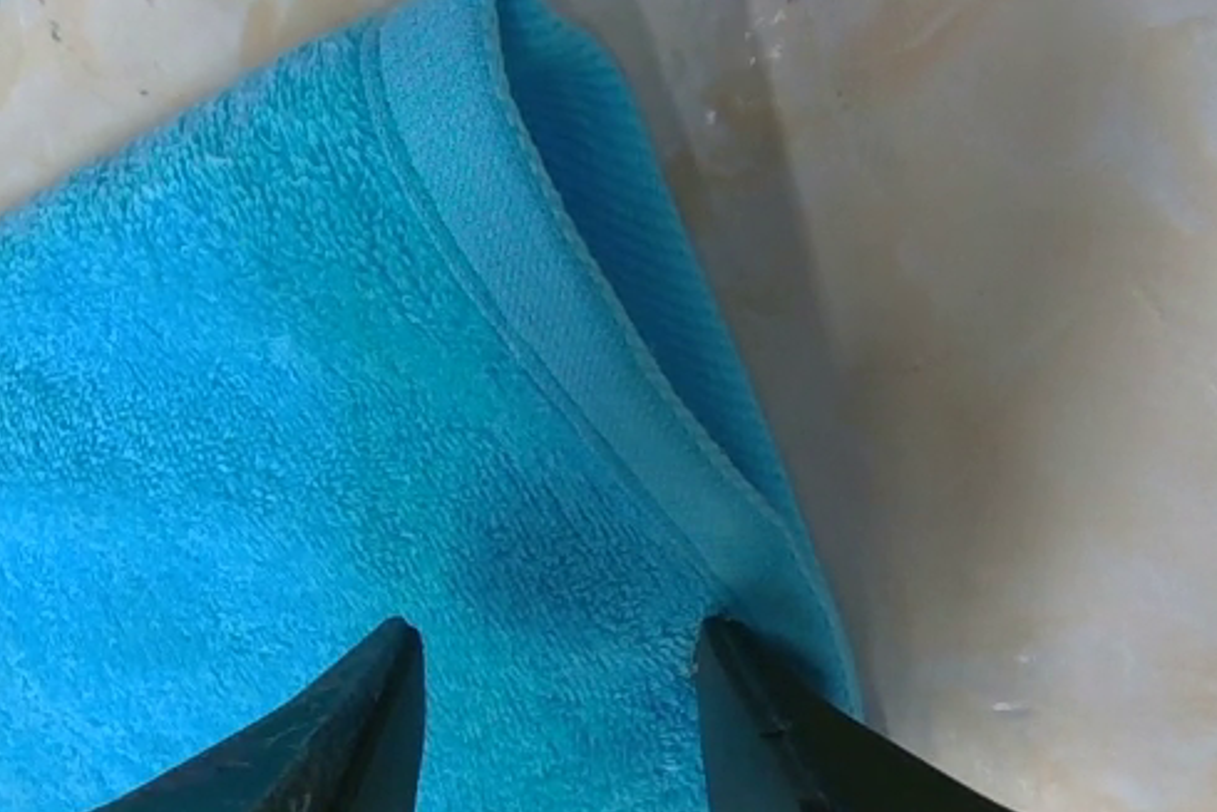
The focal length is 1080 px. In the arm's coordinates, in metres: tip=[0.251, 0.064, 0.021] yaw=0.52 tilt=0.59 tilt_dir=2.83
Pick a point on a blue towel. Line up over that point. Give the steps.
Blue towel: at (306, 386)
Going straight down, the gripper lands at: (593, 610)
Error right in the image ~ -0.045 m
Error up in the image ~ 0.028 m
Image right, in the arm's axes = (cos(yaw), sin(yaw)) = (cos(0.52), sin(0.52)) = (0.868, 0.497)
Image up, in the arm's axes = (-sin(yaw), cos(yaw)) = (-0.497, 0.868)
Move = error right * image right + error up * image up = -0.045 * (0.868, 0.497) + 0.028 * (-0.497, 0.868) = (-0.053, 0.002) m
Goal = tip + move = (0.251, 0.064) + (-0.053, 0.002) = (0.198, 0.066) m
Length of the move = sqrt((-0.053)**2 + 0.002**2) = 0.053 m
Already lined up (within 0.02 m)? 0.053 >= 0.02, so no
